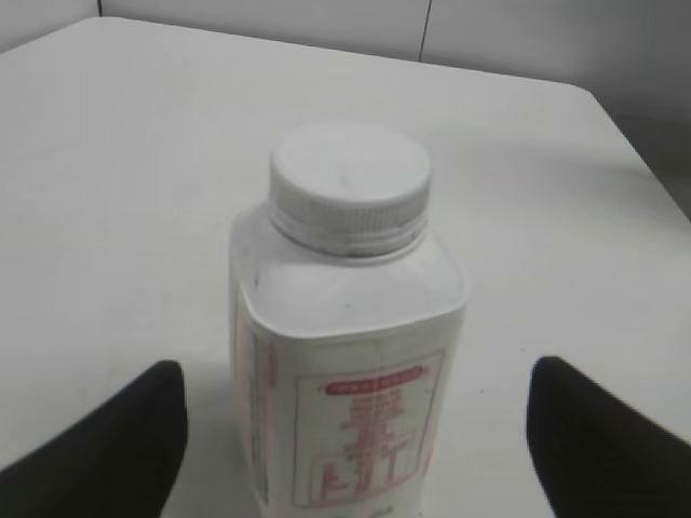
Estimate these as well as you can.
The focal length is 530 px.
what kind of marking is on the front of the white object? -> It has pinkish-red printing with a rectangular outline and a solid red bar near the top.
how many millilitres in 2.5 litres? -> 2500 mL
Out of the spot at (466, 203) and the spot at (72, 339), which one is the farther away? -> the spot at (466, 203)
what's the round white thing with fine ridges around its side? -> It's a screw cap.
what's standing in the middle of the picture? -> It's a white plastic bottle.
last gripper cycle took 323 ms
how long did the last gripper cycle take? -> The last gripper cycle took 323 ms.
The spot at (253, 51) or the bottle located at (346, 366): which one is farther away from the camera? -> That's the spot at (253, 51).
